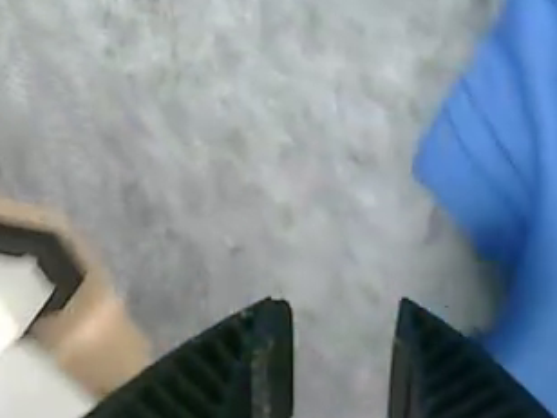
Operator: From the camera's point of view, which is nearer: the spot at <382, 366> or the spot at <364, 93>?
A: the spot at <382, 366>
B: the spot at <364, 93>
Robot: B
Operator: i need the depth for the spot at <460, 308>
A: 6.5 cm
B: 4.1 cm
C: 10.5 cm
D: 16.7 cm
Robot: D
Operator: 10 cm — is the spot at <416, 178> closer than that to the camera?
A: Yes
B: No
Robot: B
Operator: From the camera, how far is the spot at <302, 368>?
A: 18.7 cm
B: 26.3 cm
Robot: A
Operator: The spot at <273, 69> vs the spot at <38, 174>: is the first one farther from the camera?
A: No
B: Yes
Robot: A
